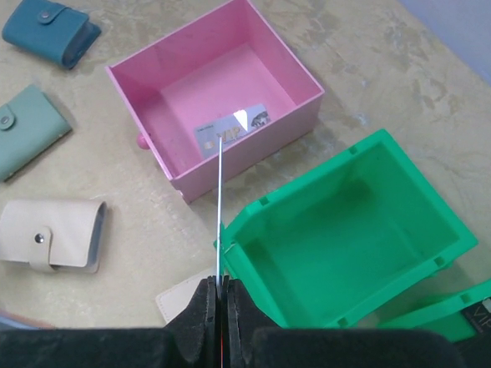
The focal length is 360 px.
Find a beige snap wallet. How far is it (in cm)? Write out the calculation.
Location: (50, 229)
Endpoints: (49, 199), (49, 272)
Span in pixels = 272 - 199 = 73 px
Actual span ~ 7.7 cm
Distance from the camera = focal length * actual span / span in pixels = 360 * 7.7 / 73 = 38.0 cm
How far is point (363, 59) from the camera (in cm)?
43.0
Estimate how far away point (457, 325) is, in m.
0.331
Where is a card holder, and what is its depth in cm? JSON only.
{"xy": [25, 125], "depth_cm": 42.3}
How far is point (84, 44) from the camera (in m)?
0.469
